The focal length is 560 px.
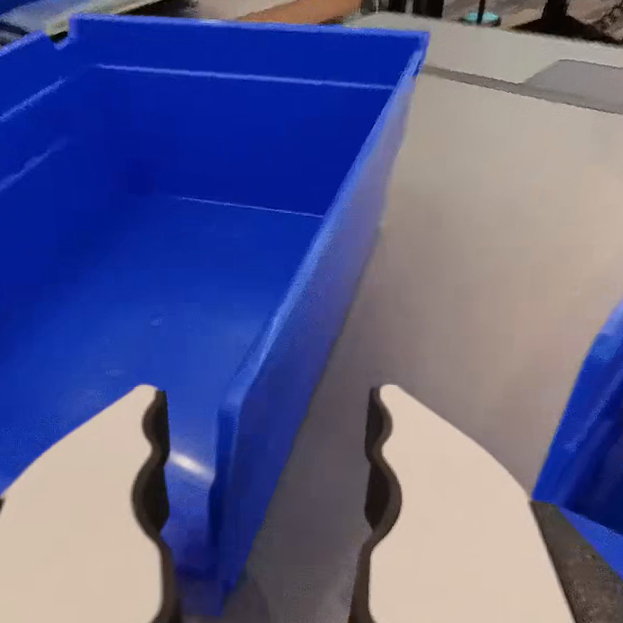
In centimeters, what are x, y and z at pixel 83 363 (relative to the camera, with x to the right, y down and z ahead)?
(-11.4, 2.8, 26.9)

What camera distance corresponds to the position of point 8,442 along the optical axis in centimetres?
22.9

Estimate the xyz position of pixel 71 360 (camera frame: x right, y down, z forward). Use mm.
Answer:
(-120, 27, 271)

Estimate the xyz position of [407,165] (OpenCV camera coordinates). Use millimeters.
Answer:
(68, -100, 460)

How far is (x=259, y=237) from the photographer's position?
362 mm

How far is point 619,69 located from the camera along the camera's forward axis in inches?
24.65

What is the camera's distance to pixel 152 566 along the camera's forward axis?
0.071m

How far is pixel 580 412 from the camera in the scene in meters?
0.133

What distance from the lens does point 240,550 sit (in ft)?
0.530

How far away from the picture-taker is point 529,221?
0.388 m

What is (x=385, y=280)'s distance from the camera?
336 millimetres

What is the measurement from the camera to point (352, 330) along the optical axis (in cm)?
29.6
